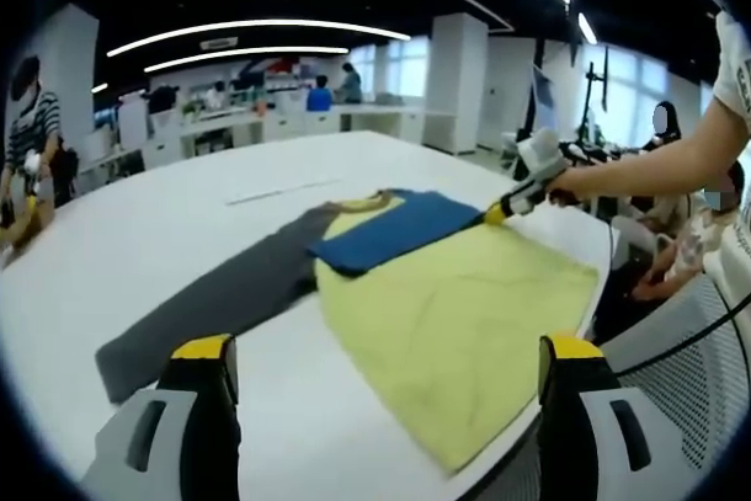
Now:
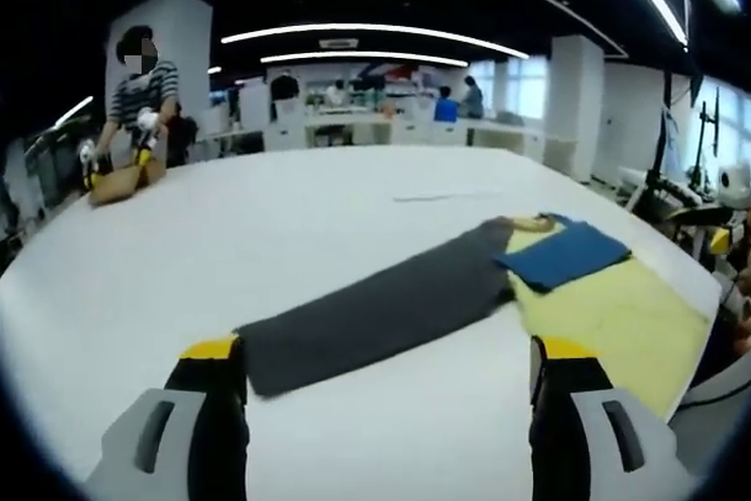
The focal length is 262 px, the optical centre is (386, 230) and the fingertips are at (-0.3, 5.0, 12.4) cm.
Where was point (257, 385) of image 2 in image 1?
[110, 394]
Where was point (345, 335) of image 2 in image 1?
[163, 342]
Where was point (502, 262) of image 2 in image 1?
[312, 251]
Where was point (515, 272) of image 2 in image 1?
[323, 259]
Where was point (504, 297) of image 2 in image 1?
[304, 288]
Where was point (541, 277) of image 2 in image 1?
[354, 260]
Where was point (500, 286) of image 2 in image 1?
[299, 277]
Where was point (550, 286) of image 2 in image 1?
[364, 267]
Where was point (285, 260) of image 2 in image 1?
[133, 280]
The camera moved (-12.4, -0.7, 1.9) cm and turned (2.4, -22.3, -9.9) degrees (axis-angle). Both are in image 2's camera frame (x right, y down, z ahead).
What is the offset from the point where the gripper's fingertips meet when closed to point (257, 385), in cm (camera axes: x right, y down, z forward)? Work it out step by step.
Match in image 1: (110, 394)
Lens distortion: too large to triangulate
Estimated depth ≈ 17.3 cm
Right of the camera ≈ -10.8 cm
Down from the camera ≈ 13.1 cm
From the fingertips = (right, down, depth) - fingertips = (-10.8, 13.1, 17.3) - (-0.3, 5.0, 12.4) = (-10.5, 8.1, 4.9) cm
Would closing now pinch that exact spot? no
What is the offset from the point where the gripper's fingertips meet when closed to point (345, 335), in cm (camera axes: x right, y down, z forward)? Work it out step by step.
Match in image 1: (163, 342)
Lens distortion: too large to triangulate
Estimated depth ≈ 23.2 cm
Right of the camera ≈ -3.9 cm
Down from the camera ≈ 10.0 cm
From the fingertips = (right, down, depth) - fingertips = (-3.9, 10.0, 23.2) - (-0.3, 5.0, 12.4) = (-3.6, 5.0, 10.8) cm
Would closing now pinch that exact spot? no
